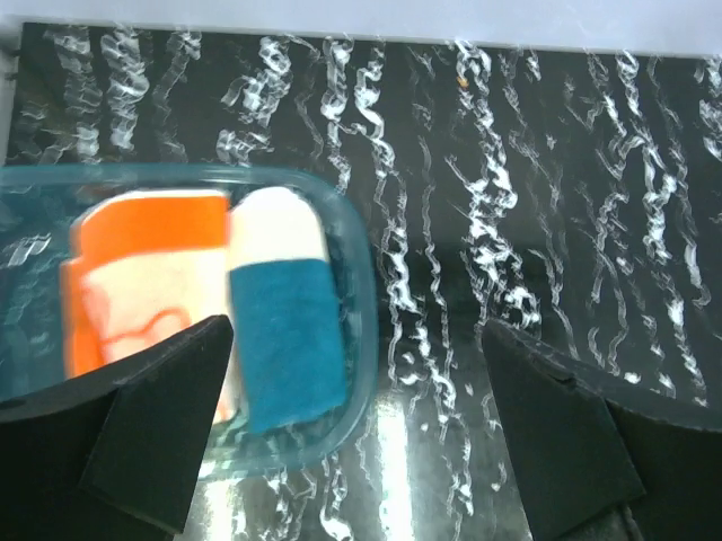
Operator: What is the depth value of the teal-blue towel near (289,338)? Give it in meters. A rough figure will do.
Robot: 0.35 meters
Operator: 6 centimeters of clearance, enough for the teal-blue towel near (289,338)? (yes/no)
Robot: No
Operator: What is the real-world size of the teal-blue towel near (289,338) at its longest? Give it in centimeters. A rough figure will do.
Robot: 13 centimeters
